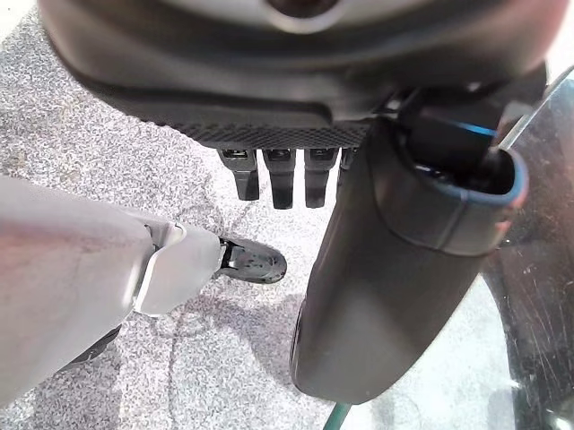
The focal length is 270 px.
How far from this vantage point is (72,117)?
453 millimetres

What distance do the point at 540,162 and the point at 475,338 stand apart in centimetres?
47.7

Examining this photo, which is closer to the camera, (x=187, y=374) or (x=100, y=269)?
(x=100, y=269)

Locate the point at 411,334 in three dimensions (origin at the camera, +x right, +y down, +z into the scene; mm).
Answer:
(29, 27, 70)

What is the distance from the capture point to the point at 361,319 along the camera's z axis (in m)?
0.07

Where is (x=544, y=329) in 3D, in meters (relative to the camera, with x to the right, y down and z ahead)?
(0.192, 0.079, 0.210)

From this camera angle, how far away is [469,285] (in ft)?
0.20

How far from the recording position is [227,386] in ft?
1.52

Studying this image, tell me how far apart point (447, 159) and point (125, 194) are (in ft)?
1.71

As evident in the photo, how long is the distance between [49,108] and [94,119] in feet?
0.23

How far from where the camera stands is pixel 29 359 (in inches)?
3.64

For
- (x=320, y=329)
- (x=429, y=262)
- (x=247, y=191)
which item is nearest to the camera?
(x=429, y=262)

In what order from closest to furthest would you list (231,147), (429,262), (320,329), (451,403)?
(429,262)
(320,329)
(231,147)
(451,403)

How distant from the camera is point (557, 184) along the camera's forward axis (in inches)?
8.67

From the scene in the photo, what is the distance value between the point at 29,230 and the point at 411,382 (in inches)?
24.04

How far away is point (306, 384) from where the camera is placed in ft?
0.33

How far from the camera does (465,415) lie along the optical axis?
1.747ft

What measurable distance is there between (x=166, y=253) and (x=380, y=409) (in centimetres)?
50.9

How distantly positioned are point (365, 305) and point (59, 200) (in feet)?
0.41

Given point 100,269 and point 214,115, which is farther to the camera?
point 100,269

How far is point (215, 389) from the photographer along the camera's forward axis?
1.507 feet

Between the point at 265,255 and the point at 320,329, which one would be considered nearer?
the point at 320,329

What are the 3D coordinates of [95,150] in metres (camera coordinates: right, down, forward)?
(-0.342, -0.132, 0.454)
